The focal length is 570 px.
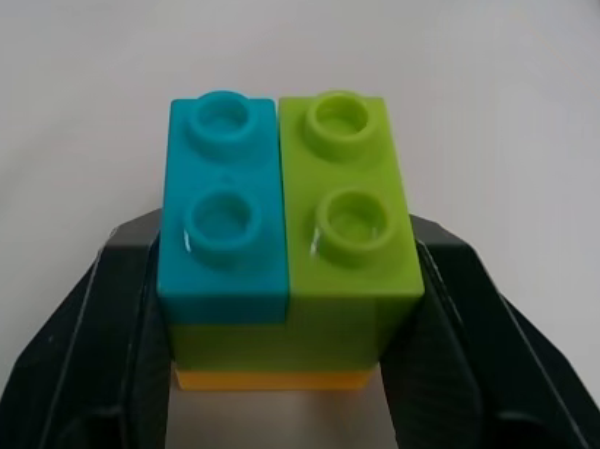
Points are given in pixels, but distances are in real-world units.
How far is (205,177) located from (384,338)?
0.033 metres

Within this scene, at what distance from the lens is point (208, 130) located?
0.078 meters

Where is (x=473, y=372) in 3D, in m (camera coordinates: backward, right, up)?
(-0.063, 0.018, -0.015)

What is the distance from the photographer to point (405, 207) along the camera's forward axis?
7.7cm

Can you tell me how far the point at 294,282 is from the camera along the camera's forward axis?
0.070 meters

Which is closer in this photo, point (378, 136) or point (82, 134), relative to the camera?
point (378, 136)

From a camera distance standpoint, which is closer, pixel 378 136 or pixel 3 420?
pixel 3 420

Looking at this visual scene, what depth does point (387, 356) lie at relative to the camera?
0.283 ft

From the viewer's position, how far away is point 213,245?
68mm

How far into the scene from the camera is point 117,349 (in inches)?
2.40

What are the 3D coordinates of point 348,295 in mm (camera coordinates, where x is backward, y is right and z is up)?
(-70, 6, -8)

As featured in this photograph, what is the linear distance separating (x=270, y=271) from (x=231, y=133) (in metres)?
0.024

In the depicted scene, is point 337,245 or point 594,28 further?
point 594,28

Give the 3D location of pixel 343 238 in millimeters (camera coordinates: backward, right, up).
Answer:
(-73, 5, -2)

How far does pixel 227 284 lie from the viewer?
6.9cm

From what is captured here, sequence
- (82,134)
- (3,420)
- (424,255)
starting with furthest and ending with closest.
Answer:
(82,134)
(424,255)
(3,420)

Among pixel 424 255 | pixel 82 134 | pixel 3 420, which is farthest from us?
pixel 82 134

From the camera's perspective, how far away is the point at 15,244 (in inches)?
4.26

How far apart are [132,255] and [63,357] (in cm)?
2.0

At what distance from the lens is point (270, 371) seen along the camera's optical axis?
8.9 cm

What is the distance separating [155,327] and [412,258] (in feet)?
0.108

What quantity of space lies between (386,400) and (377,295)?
0.032m
